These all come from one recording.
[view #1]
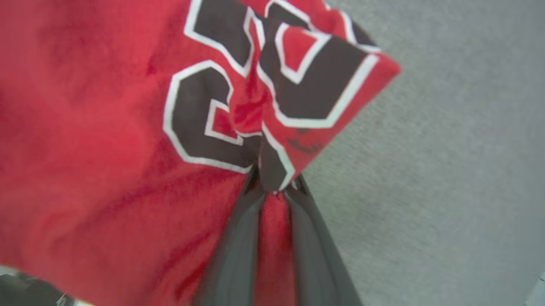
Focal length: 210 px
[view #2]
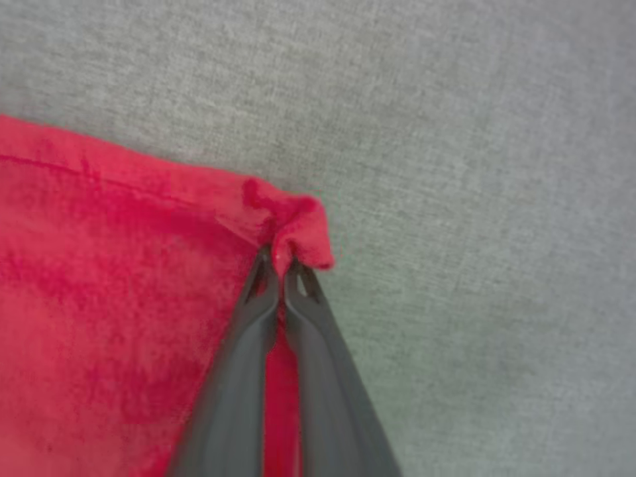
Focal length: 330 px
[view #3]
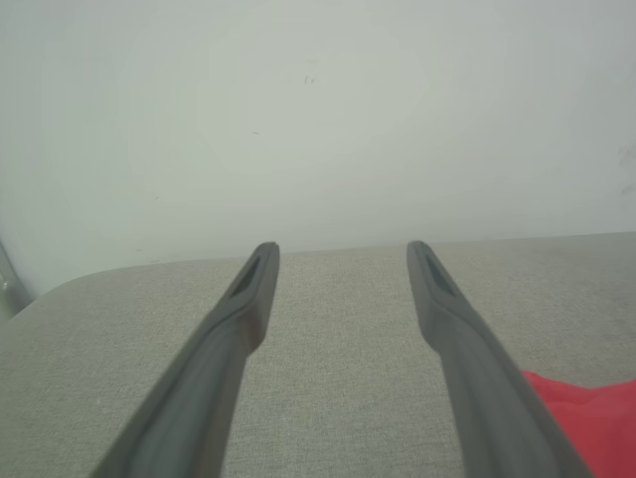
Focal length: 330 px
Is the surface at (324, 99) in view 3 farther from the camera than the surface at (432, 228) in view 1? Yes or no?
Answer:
Yes.
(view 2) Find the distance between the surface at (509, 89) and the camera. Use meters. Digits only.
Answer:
0.114
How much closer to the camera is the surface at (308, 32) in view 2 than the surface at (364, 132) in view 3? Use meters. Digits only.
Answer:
0.522
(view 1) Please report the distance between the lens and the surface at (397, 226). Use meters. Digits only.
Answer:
0.145
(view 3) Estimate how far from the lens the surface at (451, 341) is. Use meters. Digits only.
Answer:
0.072
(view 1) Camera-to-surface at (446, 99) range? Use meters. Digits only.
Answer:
0.137
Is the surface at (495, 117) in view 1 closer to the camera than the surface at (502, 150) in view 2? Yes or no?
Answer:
No.
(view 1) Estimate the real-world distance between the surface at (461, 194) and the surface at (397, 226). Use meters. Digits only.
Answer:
0.060
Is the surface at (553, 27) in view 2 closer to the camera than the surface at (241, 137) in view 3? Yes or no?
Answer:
Yes.
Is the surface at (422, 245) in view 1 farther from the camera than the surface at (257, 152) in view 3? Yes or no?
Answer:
No.
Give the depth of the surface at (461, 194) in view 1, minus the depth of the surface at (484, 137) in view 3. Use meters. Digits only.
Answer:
-0.466
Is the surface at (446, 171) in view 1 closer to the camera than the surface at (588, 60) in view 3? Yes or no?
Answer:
Yes.
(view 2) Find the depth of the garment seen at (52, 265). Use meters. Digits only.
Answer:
0.078
